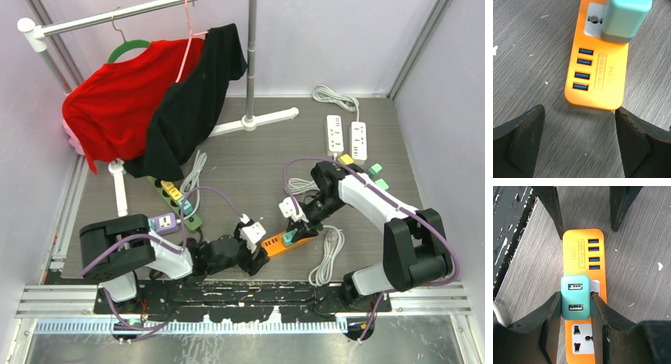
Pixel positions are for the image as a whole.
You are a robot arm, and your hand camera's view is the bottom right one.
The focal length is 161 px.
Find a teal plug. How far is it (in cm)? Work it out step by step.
Pixel: (574, 296)
Edges: (575, 274), (575, 320)
Size in the image = 320 - 274 = 46 px
Physical size ≈ 3.8 cm
Distance from the camera = focal length * physical size / size in the image = 161 * 3.8 / 46 = 13.3 cm
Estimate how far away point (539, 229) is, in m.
0.22
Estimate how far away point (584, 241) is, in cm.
18.4
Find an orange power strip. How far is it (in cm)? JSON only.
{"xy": [586, 256], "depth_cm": 18.3}
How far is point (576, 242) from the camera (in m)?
0.18
